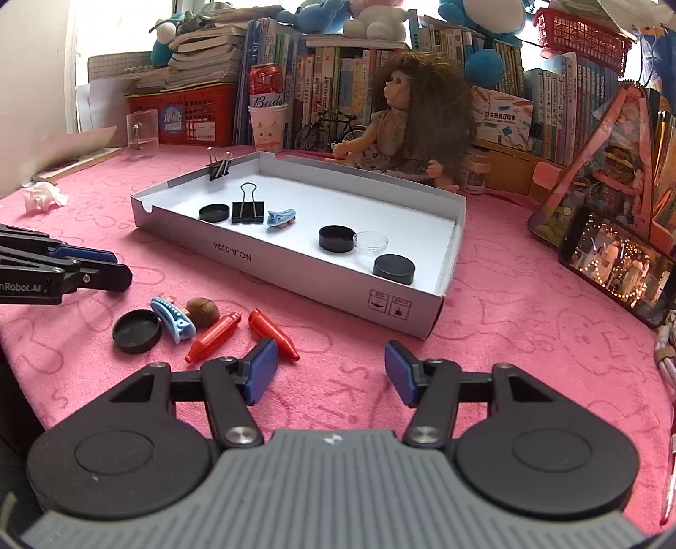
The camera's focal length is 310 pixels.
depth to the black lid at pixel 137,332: 7 inches.
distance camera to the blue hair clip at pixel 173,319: 7 inches.
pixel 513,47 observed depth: 16 inches.
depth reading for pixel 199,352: 6 inches.
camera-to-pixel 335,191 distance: 16 inches.
